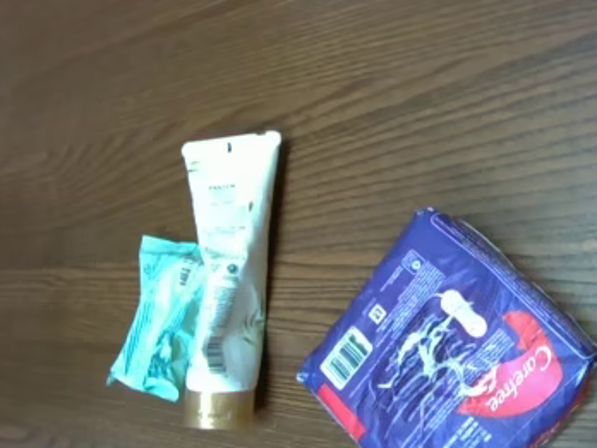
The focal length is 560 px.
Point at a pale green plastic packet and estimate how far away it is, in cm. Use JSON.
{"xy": [150, 368], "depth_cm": 40.4}
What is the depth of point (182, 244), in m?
0.44
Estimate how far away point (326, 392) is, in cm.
31.7
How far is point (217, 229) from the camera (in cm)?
38.6
